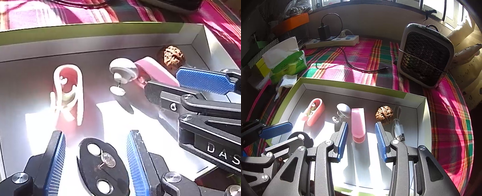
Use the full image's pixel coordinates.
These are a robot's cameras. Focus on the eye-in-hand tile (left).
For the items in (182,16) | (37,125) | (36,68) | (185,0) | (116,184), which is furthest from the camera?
(182,16)

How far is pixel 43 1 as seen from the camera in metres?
0.235

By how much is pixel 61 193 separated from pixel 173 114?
4.67 inches

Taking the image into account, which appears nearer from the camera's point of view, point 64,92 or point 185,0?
point 64,92

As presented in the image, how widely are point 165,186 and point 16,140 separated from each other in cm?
10.7

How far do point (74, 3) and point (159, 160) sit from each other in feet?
0.720

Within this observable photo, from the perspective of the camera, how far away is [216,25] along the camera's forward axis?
0.345 m

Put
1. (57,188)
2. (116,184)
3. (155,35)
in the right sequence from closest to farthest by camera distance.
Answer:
(57,188) < (116,184) < (155,35)

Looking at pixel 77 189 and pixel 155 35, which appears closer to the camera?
pixel 77 189

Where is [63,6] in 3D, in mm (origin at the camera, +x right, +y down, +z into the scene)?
(-66, -108, 237)

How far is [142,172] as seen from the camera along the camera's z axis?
0.088m

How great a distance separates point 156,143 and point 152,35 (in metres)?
0.115

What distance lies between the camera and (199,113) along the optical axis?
0.126 metres

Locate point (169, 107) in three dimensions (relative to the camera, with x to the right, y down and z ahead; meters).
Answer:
(0.035, 0.007, 0.154)

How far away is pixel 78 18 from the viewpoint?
0.233 meters

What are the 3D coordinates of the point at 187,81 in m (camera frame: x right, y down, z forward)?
(0.062, -0.015, 0.194)

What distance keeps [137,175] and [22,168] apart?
82 millimetres

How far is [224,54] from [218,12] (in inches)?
8.54

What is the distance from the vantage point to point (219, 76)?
0.167 m

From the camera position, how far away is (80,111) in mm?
156

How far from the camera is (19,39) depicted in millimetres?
158

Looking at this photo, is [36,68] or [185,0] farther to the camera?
[185,0]

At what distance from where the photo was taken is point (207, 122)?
10.9cm
